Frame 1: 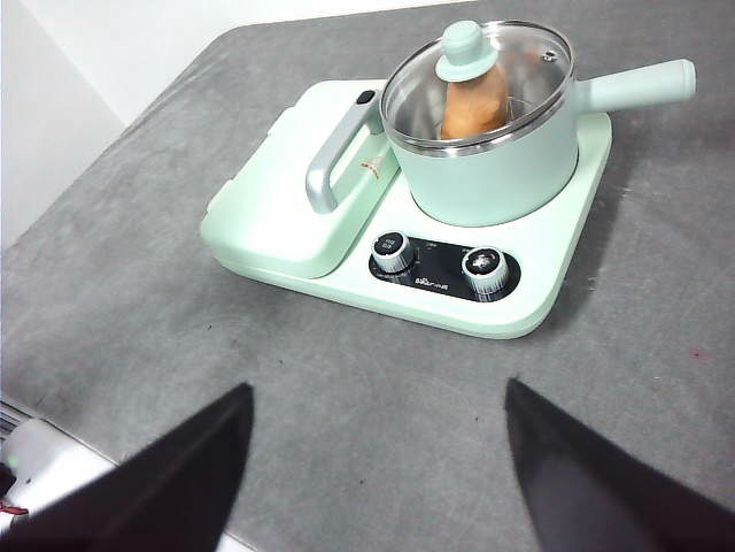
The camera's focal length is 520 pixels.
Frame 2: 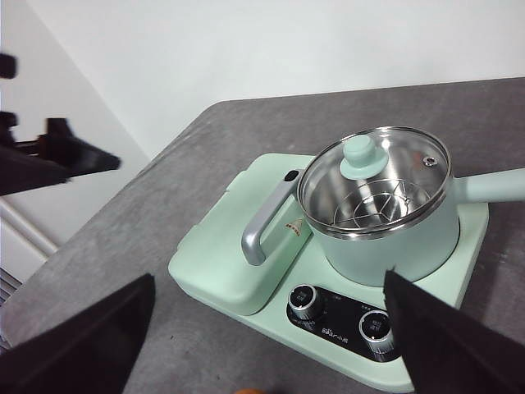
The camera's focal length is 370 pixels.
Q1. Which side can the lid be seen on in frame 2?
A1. right

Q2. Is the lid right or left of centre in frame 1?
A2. right

